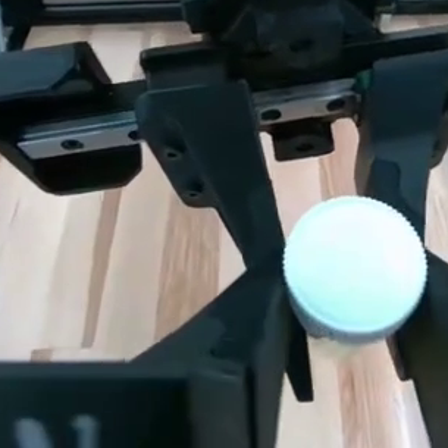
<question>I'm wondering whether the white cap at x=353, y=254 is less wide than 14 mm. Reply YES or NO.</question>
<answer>NO</answer>
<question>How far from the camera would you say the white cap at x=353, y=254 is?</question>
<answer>about 0.086 m</answer>
